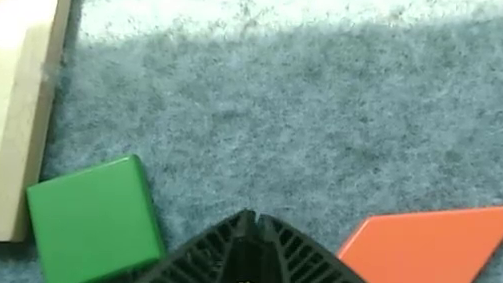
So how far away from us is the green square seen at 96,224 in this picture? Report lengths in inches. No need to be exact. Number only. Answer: 5
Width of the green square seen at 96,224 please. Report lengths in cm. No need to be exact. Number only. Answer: 4
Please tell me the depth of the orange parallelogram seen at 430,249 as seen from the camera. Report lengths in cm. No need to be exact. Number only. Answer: 13
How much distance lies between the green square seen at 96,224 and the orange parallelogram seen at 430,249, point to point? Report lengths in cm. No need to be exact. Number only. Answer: 10
